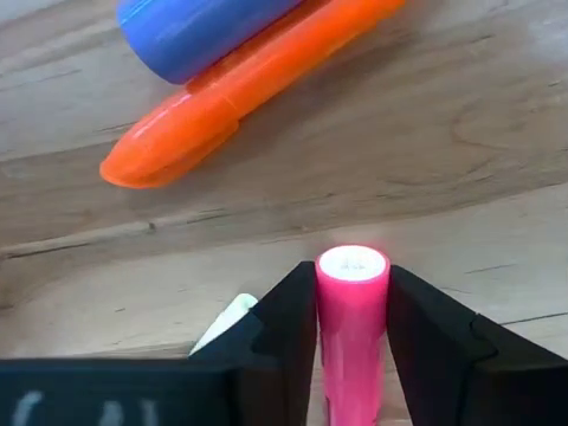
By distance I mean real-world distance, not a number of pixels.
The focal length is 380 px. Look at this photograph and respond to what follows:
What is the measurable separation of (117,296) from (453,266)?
98 mm

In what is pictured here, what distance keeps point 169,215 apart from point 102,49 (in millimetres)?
41

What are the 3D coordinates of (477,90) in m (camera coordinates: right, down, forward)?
(0.041, -0.026, 0.077)

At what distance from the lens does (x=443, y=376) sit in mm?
66

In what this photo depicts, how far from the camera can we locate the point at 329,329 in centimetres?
9.5

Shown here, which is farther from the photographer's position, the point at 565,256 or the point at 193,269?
the point at 193,269

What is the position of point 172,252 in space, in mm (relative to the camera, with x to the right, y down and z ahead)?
(-31, 11, 109)

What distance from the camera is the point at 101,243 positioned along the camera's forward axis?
112mm

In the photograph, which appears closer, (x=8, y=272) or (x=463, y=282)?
(x=463, y=282)

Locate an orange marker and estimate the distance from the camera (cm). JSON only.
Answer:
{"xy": [241, 96], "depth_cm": 8.0}

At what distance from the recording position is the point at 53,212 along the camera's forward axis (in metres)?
0.11

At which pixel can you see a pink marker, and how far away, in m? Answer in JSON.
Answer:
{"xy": [350, 320], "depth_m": 0.091}

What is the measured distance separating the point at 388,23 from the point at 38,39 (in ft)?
0.25

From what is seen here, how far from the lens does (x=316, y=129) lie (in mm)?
87

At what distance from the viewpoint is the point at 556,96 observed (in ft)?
0.24

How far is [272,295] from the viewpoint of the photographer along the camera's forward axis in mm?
82

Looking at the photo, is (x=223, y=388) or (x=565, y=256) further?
(x=565, y=256)

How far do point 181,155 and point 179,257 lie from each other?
3.4cm

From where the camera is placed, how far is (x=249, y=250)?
10.4 cm
